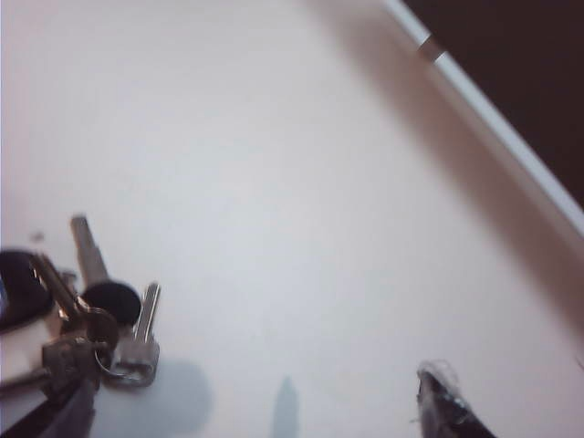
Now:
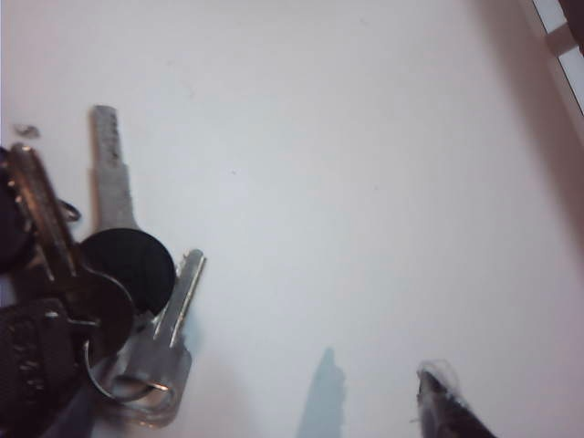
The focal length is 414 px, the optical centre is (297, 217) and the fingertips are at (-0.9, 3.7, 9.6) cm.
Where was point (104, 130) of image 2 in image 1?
[80, 229]
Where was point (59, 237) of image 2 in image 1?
[67, 296]
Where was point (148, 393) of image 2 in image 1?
[136, 370]
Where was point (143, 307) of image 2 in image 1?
[124, 322]
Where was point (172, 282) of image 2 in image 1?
[138, 304]
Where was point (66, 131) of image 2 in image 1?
[59, 234]
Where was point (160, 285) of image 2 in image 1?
[131, 308]
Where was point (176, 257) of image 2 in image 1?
[140, 290]
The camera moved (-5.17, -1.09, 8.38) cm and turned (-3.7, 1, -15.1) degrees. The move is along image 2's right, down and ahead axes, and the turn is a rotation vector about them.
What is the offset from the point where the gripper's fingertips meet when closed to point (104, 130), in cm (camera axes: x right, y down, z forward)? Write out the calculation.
In image 1: (80, 229)
Lens distortion: small
Without the rotation = (80, 229) rotated by (3.7, -1, 15.1) degrees = (78, 144)
Shift in x = 78 − 104 = -26 px
Pixels from centre = 78 − 297 = -219 px
Depth = (focal length × move right − pixels from centre × move ahead) / shift = (414 × (-5.17) − (-219) × 8.38) / (-26) = (-2140.38 − (-1835.22)) / (-26) = -305.16 / (-26) = 11.7 cm
Right of the camera = (x − centre x) × depth / focal length = (104 − 297) × 11.7 / 414 = -5.5 cm
Down from the camera = (y − centre y) × depth / focal length = (130 − 217) × 11.7 / 414 = -2.5 cm
Offset = (right, down, depth) − fingertips = (-5.5, -2.5, 11.7) − (-0.9, 3.7, 9.6) = (-4.6, -6.2, 2.1) cm
Between the fingers? no
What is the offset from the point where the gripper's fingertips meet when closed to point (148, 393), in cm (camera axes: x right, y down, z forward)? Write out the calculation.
In image 1: (136, 370)
Lens distortion: small
Without the rotation = (136, 370) rotated by (3.7, -1, 15.1) degrees = (100, 294)
Shift in y = 294 − 393 = -99 px
Pixels from centre = 294 − 217 = 77 px
Depth = (focal length × move down − pixels from centre × move ahead) / shift = (414 × (-1.09) − 77 × 8.38) / (-99) = (-451.26 − 645.26) / (-99) = -1096.52 / (-99) = 11.1 cm
Right of the camera = (x − centre x) × depth / focal length = (148 − 297) × 11.1 / 414 = -4.0 cm
Down from the camera = (y − centre y) × depth / focal length = (393 − 217) × 11.1 / 414 = 4.7 cm
Offset = (right, down, depth) − fingertips = (-4.0, 4.7, 11.1) − (-0.9, 3.7, 9.6) = (-3.1, 1.0, 1.5) cm
Between the fingers? maybe
